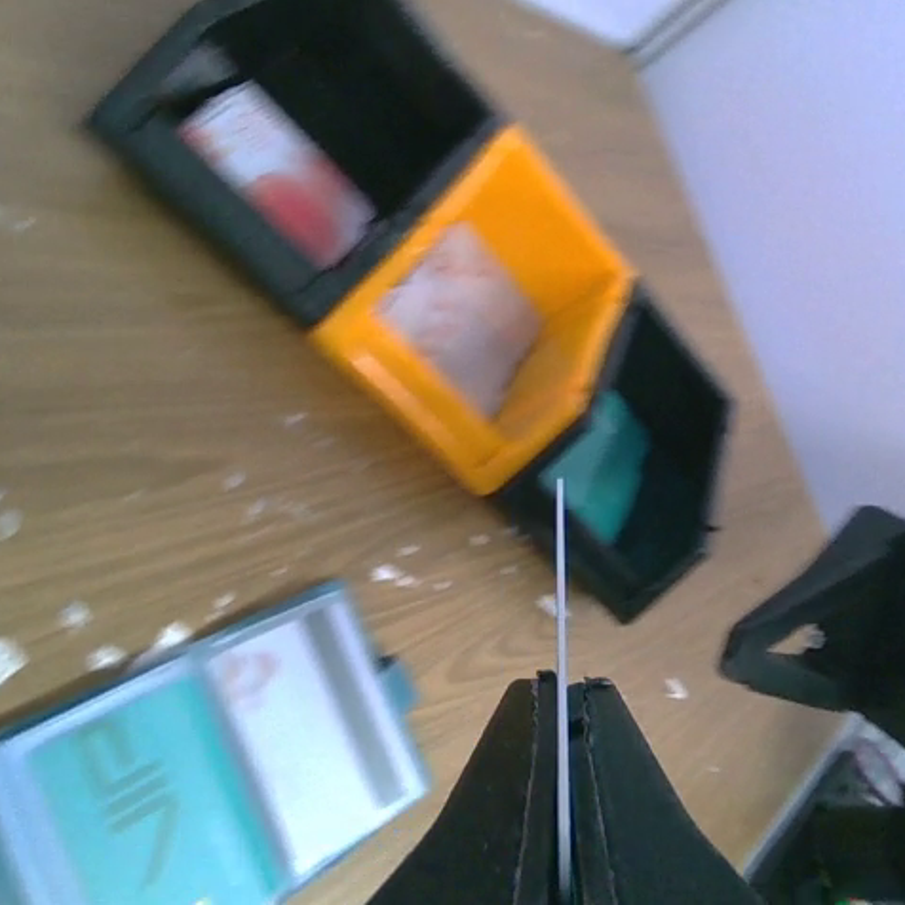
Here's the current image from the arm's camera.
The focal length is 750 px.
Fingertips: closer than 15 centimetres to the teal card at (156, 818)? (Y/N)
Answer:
N.
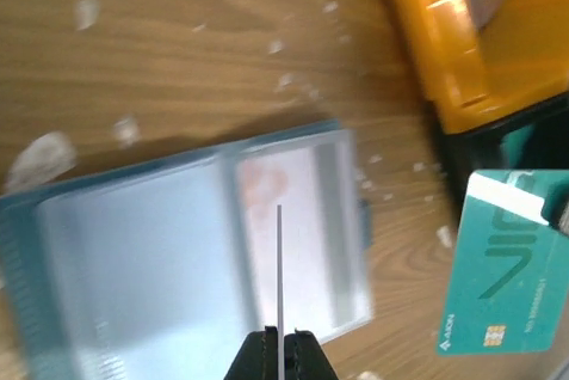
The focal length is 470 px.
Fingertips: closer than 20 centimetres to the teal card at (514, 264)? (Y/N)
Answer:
Y.
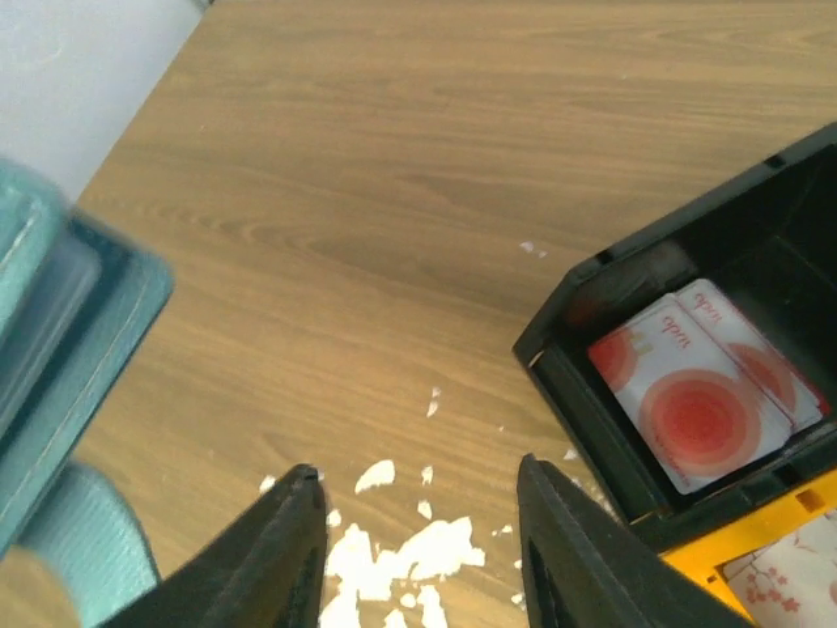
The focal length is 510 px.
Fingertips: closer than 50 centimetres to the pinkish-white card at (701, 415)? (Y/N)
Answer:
Y.
